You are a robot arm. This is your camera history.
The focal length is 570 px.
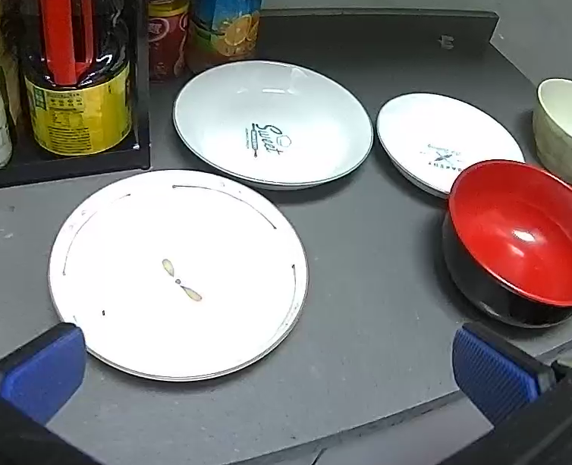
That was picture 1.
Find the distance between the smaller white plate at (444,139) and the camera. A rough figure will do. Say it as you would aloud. Sixty-three centimetres.
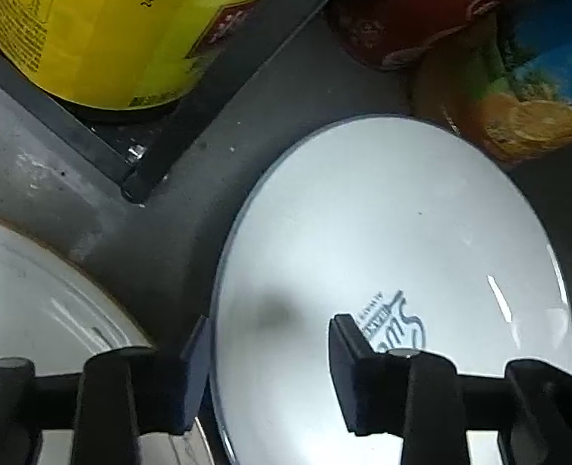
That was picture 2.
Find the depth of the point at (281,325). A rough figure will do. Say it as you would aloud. Twenty-two centimetres.
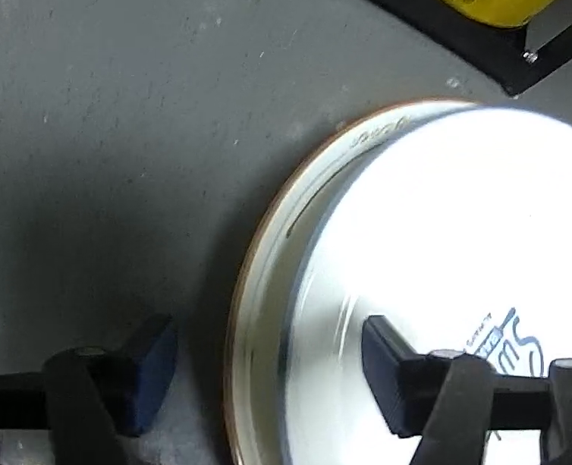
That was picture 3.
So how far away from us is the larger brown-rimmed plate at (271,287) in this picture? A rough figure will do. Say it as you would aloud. Sixteen centimetres.
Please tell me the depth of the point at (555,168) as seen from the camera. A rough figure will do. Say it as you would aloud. Twenty centimetres.
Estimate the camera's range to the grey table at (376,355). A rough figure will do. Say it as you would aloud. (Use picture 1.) Forty-four centimetres.
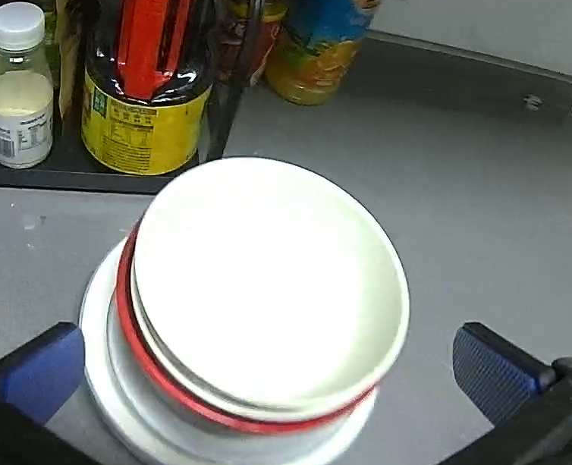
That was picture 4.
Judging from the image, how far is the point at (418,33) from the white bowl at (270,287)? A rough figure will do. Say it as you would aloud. Forty-five centimetres.
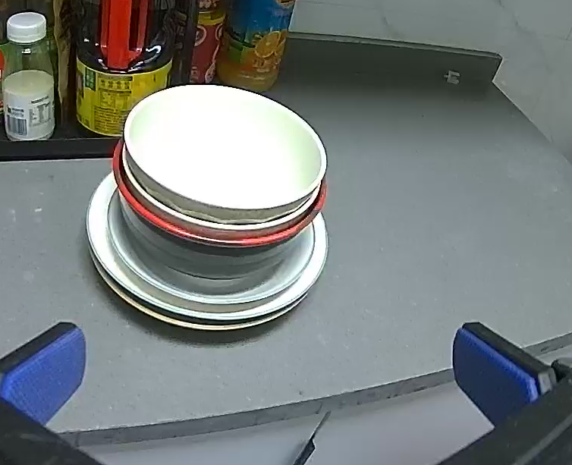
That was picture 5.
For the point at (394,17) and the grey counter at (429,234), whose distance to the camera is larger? The point at (394,17).
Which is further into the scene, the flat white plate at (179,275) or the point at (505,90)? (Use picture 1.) The point at (505,90).
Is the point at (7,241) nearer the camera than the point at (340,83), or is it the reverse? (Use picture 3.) The point at (7,241).
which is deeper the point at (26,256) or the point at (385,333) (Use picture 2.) The point at (385,333).
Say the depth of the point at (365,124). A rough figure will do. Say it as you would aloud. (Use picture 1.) Fifty-eight centimetres.
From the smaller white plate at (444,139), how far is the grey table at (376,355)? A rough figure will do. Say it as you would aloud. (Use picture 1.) Thirty centimetres.
